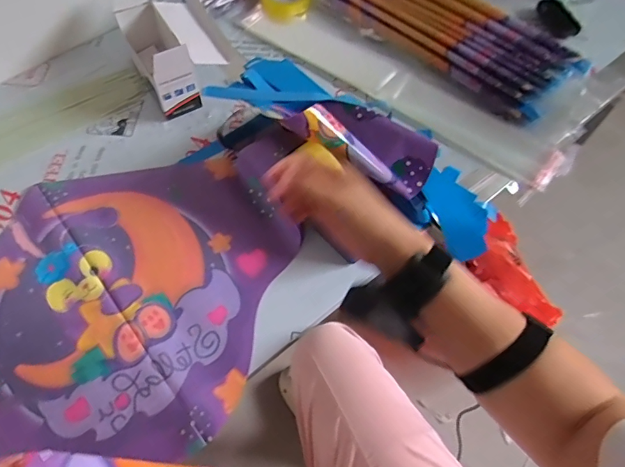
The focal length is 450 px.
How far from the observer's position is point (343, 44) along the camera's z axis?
993 mm

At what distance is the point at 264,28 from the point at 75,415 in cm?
86.3

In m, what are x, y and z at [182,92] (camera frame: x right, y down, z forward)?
(-0.241, -0.261, 0.813)

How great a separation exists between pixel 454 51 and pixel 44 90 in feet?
2.753

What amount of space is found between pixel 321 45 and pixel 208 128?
367 mm

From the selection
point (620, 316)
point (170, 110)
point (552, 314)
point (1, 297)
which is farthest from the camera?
point (620, 316)

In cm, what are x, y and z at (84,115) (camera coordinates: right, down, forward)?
(-46.2, -23.9, 87.7)

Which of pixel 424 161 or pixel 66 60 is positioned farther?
pixel 66 60

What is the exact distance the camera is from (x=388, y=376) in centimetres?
59.3

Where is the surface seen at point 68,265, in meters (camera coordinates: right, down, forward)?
(-0.386, 0.050, 0.695)

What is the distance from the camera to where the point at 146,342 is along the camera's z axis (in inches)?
25.17

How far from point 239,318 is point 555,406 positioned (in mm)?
418

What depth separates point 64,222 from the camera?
28.67 inches

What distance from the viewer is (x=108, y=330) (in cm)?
64.6

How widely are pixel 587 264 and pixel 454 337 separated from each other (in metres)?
1.131

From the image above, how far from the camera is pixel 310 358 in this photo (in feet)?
1.945

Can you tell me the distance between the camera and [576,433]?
0.361 m

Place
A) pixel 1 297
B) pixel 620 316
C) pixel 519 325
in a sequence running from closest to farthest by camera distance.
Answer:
pixel 519 325 < pixel 1 297 < pixel 620 316

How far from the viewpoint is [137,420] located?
595 mm

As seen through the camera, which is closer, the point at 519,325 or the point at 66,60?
the point at 519,325

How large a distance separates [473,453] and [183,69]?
0.969m

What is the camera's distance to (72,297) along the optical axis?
671mm

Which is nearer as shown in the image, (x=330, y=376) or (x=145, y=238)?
(x=330, y=376)
